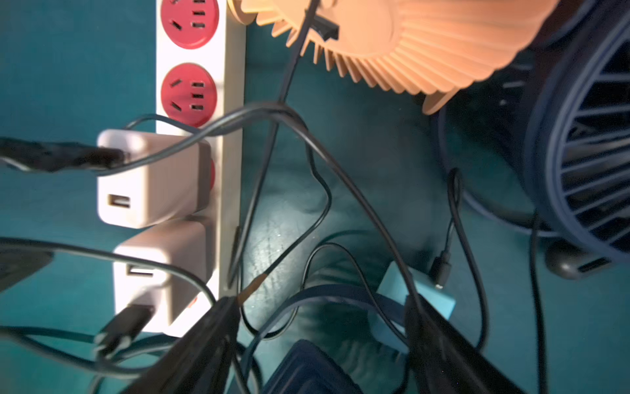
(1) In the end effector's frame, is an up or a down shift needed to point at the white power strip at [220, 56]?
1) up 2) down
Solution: 1
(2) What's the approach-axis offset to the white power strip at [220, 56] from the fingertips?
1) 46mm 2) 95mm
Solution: 2
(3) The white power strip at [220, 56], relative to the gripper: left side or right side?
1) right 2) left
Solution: 2
